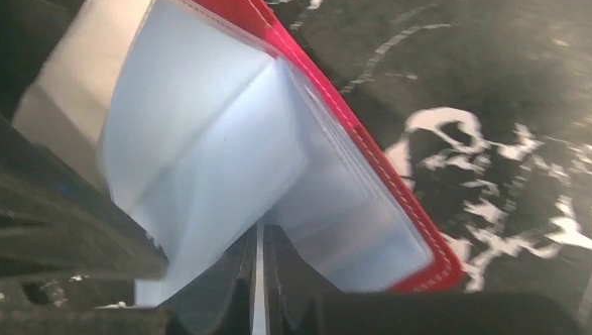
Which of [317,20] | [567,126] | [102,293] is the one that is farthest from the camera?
[102,293]

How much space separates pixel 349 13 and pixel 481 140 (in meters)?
0.06

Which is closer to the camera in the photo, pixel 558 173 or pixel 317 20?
pixel 558 173

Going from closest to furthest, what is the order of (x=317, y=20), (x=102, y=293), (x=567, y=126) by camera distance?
(x=567, y=126) → (x=317, y=20) → (x=102, y=293)

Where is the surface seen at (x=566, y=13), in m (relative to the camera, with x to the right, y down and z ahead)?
(0.071, -0.041, 0.121)

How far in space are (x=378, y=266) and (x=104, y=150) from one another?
101mm

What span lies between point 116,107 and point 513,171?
12.5 centimetres

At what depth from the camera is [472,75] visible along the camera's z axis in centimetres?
13.2

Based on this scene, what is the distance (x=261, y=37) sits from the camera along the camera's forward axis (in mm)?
156

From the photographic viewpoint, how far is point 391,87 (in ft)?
0.46

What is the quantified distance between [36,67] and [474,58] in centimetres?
13.8

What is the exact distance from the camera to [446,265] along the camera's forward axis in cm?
14.2

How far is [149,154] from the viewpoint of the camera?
0.480 ft

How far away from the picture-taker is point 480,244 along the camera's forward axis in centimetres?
13.7

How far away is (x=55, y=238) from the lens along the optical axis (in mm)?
119

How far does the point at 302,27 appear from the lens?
0.493 ft

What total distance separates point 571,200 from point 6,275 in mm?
163

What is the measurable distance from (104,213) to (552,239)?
128 mm

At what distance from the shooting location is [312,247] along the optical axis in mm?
147

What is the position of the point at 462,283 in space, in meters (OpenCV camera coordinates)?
(0.052, 0.037, 0.141)

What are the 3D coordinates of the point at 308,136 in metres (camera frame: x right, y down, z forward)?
(0.003, -0.009, 0.130)

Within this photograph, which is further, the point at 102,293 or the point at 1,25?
the point at 102,293
